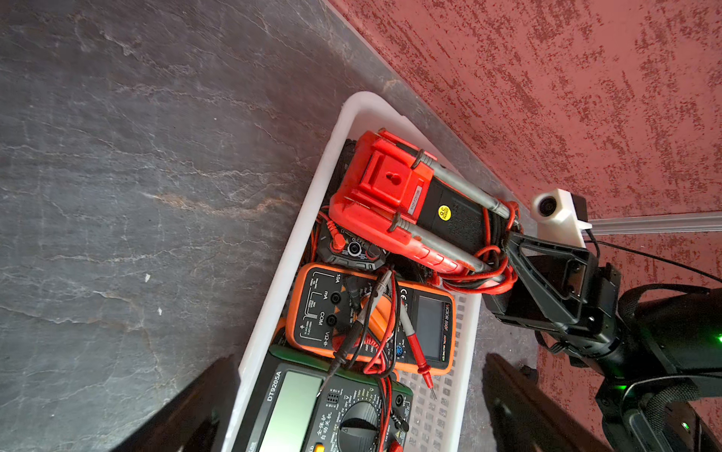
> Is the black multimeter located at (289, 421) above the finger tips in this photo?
Nope.
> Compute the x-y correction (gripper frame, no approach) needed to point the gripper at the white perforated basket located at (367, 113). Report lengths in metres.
right 0.008 and up 0.066
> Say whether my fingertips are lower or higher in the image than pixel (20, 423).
Higher.
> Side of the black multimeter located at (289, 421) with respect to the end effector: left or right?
left
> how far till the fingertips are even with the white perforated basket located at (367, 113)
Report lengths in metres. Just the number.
0.200
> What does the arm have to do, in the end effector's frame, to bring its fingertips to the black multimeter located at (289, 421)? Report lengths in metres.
left 0.054, down 0.132 and forward 0.051
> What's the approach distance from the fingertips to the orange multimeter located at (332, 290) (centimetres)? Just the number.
12.5
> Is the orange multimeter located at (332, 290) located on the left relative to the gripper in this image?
Yep.
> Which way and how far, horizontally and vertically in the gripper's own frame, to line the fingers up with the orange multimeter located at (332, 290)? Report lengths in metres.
left 0.025 and down 0.072
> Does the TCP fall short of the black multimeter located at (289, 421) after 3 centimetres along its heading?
Yep.
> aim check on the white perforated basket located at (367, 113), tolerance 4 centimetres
Nope.
